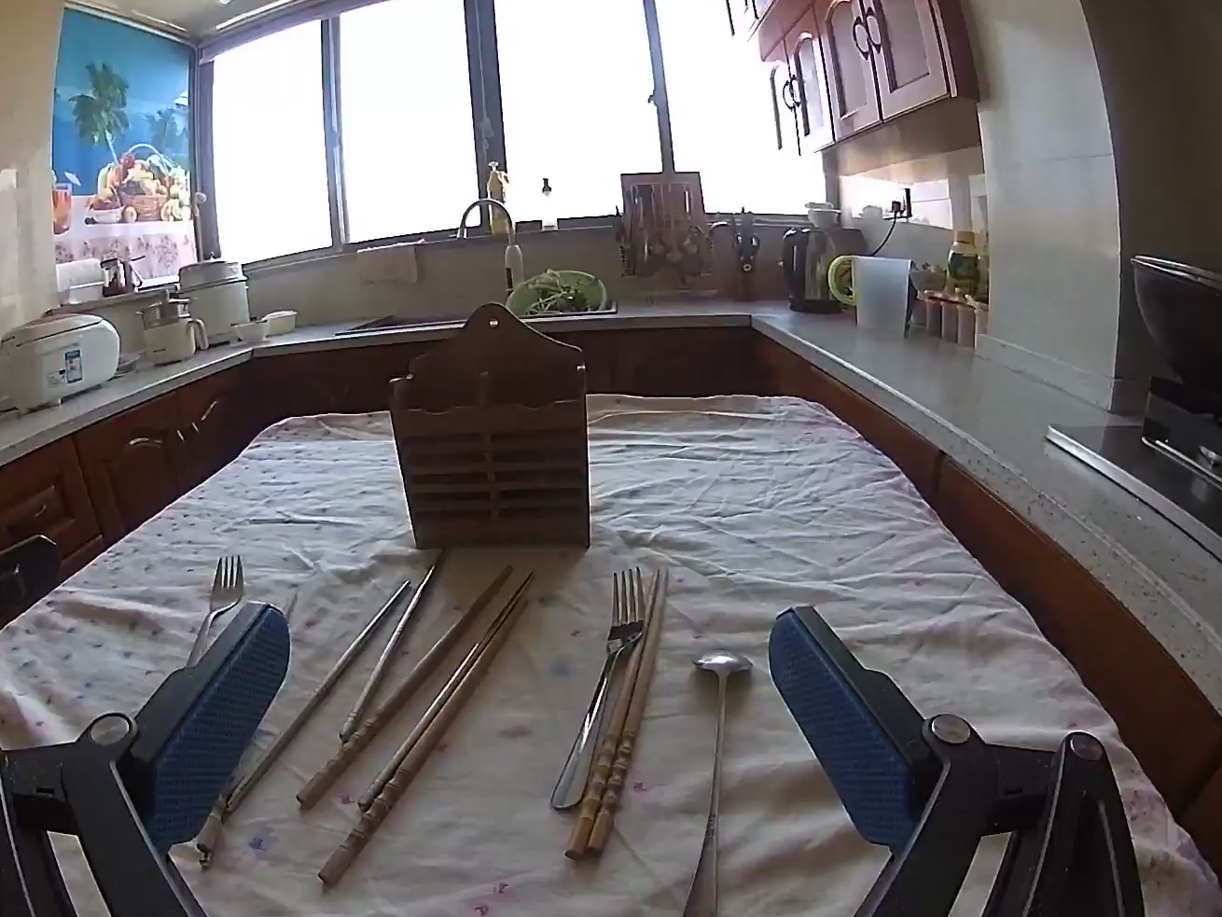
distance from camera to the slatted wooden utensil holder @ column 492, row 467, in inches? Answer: Roughly 17.2 in.
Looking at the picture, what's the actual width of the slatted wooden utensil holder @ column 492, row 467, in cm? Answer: Roughly 14.6 cm.
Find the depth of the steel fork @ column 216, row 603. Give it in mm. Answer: Roughly 387 mm.
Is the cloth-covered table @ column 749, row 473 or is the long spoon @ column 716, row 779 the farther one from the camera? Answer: The cloth-covered table.
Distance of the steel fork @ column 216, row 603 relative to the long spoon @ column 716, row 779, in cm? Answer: Roughly 36.9 cm.
